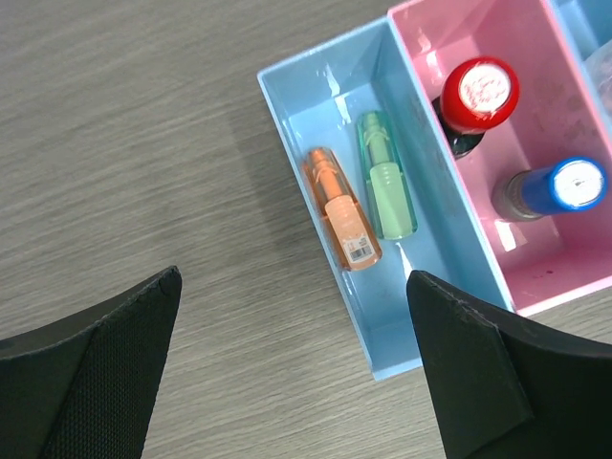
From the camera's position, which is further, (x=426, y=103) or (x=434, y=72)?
(x=434, y=72)

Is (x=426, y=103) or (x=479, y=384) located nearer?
(x=479, y=384)

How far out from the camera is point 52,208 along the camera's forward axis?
0.275 metres

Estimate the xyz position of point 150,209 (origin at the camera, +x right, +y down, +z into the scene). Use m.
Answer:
(-0.112, -0.016, 0.269)

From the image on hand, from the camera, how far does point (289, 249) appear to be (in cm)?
26.1

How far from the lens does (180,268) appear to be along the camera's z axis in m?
0.266

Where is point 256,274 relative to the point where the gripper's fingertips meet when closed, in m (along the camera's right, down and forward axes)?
(-0.031, 0.012, 0.112)

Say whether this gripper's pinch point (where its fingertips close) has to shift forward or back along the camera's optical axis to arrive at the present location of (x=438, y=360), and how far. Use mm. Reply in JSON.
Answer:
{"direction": "back", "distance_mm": 30}

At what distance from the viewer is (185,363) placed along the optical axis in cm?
26.2

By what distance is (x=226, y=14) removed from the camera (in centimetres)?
27.2

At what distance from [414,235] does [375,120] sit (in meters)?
0.080

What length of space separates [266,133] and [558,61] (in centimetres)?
17.5

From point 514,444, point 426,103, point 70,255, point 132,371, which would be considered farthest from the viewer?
point 70,255

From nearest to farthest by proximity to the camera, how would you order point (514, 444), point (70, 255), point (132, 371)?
point (514, 444), point (132, 371), point (70, 255)

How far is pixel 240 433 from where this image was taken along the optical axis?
257 mm

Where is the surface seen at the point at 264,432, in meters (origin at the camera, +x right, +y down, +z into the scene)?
(-0.029, 0.138, 0.256)

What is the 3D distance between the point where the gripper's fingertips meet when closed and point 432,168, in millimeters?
108

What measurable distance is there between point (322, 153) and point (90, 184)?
0.565 ft

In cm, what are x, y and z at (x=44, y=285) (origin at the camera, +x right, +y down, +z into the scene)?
(-19.3, 4.0, 27.3)

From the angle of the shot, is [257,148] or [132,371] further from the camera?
[257,148]

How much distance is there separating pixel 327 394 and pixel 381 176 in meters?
0.150

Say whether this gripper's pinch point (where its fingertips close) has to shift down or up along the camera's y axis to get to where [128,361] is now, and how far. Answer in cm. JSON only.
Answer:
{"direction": "down", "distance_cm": 1.8}

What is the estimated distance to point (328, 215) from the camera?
0.241m

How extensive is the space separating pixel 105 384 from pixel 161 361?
3.7 cm

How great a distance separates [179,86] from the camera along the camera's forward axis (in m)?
0.272

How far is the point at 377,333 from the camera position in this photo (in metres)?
0.239

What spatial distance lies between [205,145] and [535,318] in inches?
10.06
